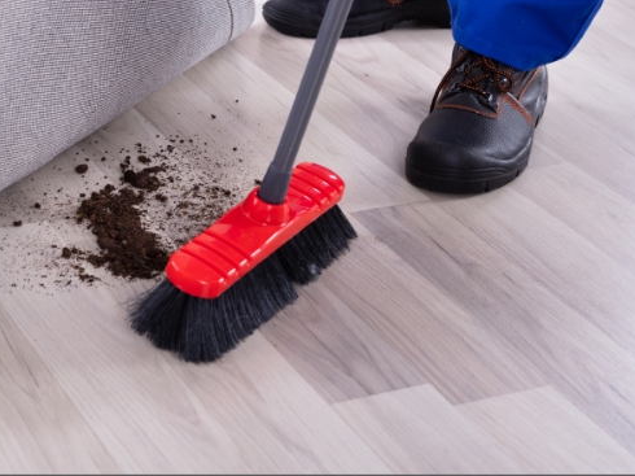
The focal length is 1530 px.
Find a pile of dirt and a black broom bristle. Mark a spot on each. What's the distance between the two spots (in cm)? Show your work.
Pile of dirt: at (113, 210), depth ≈ 201.5 cm
Black broom bristle: at (241, 297), depth ≈ 181.7 cm
Offset across the image ≈ 17.7 cm
Depth offset = 201.5 - 181.7 = 19.8 cm
Total distance = √(offset across the image² + depth offset²) = √(17.7² + 19.8²) = 26.6 cm
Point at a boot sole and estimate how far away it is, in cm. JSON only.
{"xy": [363, 20], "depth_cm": 250.5}
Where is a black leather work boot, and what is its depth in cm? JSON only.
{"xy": [371, 0], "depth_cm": 251.4}
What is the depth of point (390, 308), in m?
1.87
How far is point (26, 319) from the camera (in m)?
1.82
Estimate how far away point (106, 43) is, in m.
2.05
